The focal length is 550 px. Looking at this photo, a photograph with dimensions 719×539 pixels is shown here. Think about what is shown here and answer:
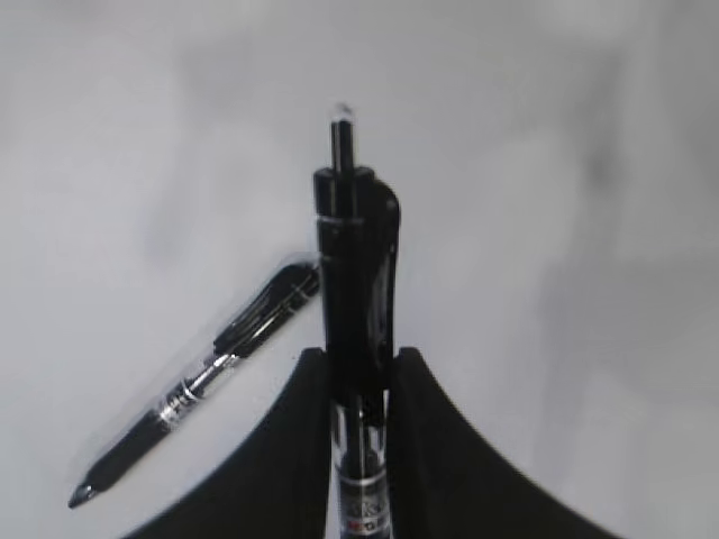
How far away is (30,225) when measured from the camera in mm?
215

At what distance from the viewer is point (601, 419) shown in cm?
21.8

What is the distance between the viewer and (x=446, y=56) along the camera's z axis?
7.80 inches

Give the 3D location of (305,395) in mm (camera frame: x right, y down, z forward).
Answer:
(-10, 25, 93)

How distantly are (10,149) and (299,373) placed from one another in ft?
0.570

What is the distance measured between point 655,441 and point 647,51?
0.485 ft

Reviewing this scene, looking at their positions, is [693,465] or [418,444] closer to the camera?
[418,444]

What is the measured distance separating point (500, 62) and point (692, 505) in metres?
0.190

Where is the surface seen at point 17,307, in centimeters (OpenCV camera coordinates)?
(-13.7, 2.3, 22.1)

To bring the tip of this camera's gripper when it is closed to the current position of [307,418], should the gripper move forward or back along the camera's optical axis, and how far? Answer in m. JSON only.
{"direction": "back", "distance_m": 0.034}

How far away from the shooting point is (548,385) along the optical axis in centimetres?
21.7

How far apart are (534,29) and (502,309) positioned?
4.03 inches

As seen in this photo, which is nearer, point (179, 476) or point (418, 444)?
point (418, 444)

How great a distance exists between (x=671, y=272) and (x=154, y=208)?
19.7 centimetres

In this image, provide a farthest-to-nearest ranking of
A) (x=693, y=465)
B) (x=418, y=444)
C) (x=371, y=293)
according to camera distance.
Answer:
(x=693, y=465), (x=371, y=293), (x=418, y=444)

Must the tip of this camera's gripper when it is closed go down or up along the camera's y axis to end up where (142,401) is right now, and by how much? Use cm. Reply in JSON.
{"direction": "down", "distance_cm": 3.7}

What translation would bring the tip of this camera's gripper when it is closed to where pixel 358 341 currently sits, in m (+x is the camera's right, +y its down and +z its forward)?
(0.001, -0.007, -0.013)

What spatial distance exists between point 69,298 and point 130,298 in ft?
0.081

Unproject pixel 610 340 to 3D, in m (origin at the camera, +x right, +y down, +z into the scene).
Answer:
(0.095, 0.036, 0.213)

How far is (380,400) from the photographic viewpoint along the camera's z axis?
4.51 inches

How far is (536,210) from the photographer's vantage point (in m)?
0.206

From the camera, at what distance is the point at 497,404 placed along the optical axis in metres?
0.219

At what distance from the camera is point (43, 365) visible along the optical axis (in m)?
0.224

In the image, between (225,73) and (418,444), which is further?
(225,73)

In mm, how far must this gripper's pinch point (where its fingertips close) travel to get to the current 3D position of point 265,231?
102

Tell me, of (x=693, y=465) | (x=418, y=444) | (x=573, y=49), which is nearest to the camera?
(x=418, y=444)

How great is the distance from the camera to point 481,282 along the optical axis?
0.211m
